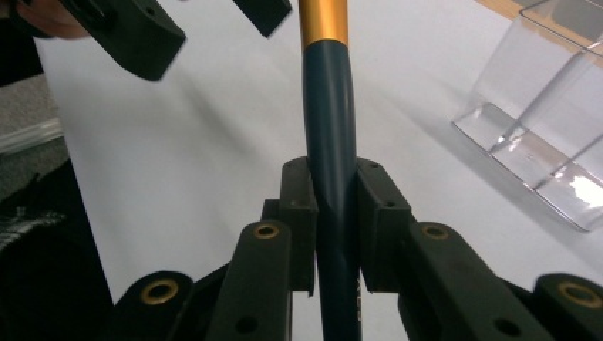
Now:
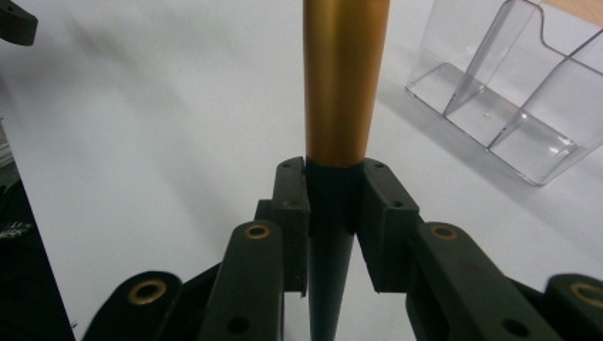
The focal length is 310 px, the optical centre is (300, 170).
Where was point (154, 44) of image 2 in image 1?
[208, 54]
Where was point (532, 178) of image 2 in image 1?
[578, 222]
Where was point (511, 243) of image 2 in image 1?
hidden
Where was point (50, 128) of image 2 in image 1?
[104, 123]
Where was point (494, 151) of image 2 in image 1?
[540, 192]
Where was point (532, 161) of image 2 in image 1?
[581, 206]
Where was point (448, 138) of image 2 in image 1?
[494, 175]
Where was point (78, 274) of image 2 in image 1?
[127, 272]
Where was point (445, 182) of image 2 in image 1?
[493, 218]
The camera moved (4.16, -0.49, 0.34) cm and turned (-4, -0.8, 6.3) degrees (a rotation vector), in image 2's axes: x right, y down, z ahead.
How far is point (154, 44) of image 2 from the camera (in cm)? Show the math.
Same point in image 1: (208, 54)
Lens distortion: small
Without the rotation = (208, 54) rotated by (4, 0.8, -6.3) degrees = (197, 40)
Shift in x = 197 - 154 = 43 px
Pixels from centre = 197 - 300 = -103 px
Depth = (focal length * move right - pixels from centre * move ahead) / shift = (310 * 4.16 - (-103) * 0.34) / 43 = (1289.6 - (-35.02)) / 43 = 1324.62 / 43 = 30.8 cm
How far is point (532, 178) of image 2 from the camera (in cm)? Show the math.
Same point in image 1: (578, 222)
Lens distortion: small
Without the rotation = (578, 222) rotated by (4, 0.8, -6.3) degrees = (587, 169)
Shift in x = 587 - 532 = 55 px
Pixels from centre = 587 - 300 = 287 px
Depth = (focal length * move right - pixels from centre * move ahead) / shift = (310 * 4.16 - 287 * 0.34) / 55 = (1289.6 - 97.58) / 55 = 1192.02 / 55 = 21.7 cm
